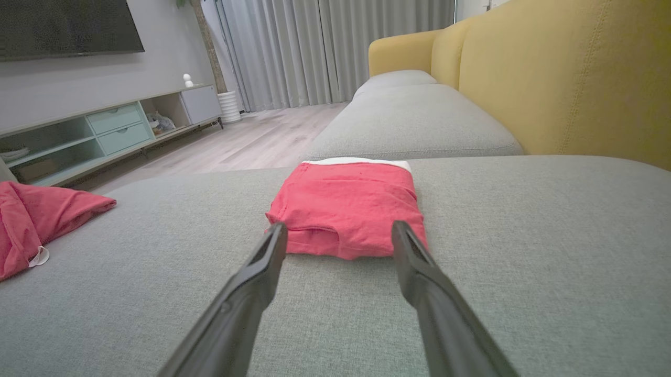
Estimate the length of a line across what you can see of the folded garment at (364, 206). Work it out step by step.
True size ~ 15.6 cm
Edge pixels: (266, 215), (417, 202)
Size in pixels = sqrt((417 - 266)**2 + (215 - 202)**2) = 152 px
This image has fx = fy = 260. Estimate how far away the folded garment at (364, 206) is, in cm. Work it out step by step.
Depth = focal length * true size / size in pixels = 260 * 15.6 / 152 = 26.7 cm
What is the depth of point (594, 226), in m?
0.244
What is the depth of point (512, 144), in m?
0.597
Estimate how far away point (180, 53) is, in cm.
277.7
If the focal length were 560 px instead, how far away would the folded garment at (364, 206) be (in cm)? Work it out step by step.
Depth = focal length * true size / size in pixels = 560 * 15.6 / 152 = 57.5 cm
